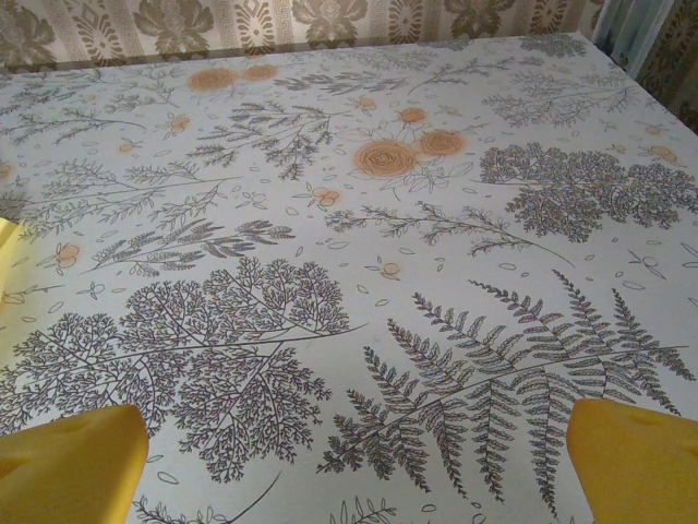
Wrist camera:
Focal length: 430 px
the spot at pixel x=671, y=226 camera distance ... 23.2 centimeters.
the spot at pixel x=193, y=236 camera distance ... 23.7 centimeters.
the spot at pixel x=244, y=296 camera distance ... 20.9 centimeters.
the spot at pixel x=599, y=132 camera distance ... 29.1 centimeters.
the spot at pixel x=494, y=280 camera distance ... 21.2 centimeters.
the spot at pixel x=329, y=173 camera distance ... 27.0 centimeters.
